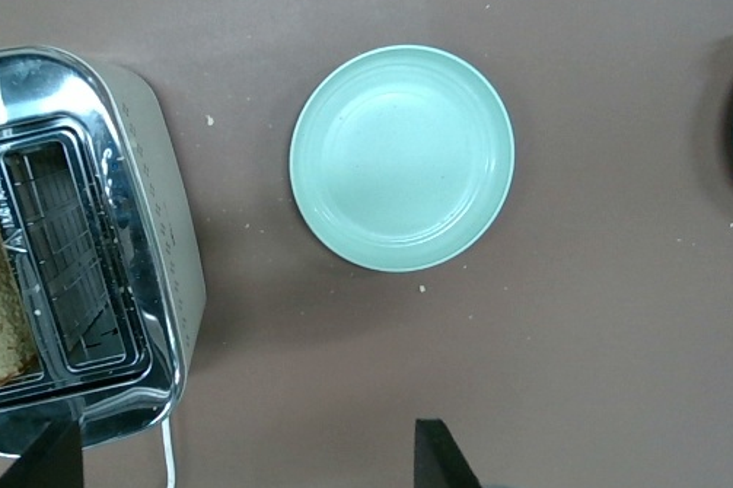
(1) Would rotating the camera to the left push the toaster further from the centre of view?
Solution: no
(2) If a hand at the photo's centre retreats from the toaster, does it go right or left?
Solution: right
